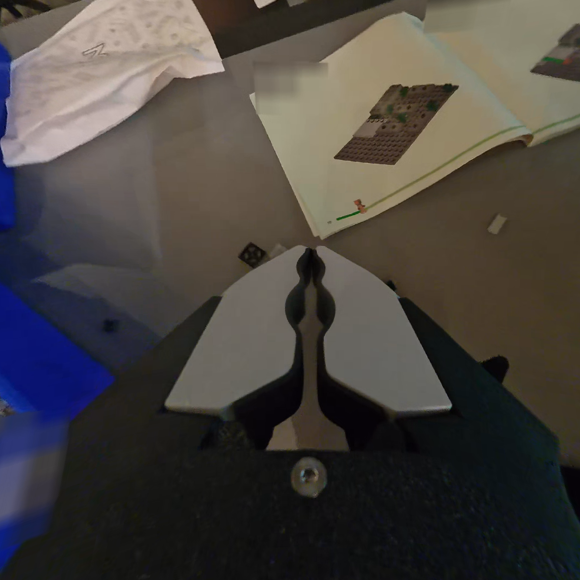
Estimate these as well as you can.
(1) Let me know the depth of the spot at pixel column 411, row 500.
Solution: The depth is 48 mm.
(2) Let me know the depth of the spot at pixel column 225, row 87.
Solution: The depth is 299 mm.
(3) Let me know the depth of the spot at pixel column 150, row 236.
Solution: The depth is 262 mm.
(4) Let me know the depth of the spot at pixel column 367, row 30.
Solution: The depth is 263 mm.
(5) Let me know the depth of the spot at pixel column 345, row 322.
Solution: The depth is 86 mm.
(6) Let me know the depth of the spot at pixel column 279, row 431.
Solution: The depth is 199 mm.
